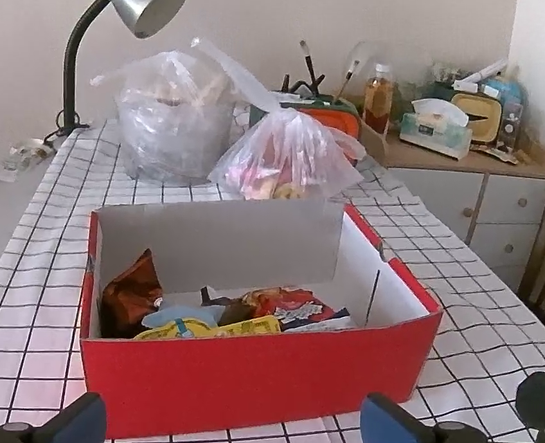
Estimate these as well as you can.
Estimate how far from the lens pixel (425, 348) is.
37.0 cm
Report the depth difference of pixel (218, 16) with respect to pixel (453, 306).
51.8 cm
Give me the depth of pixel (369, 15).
116.3 cm
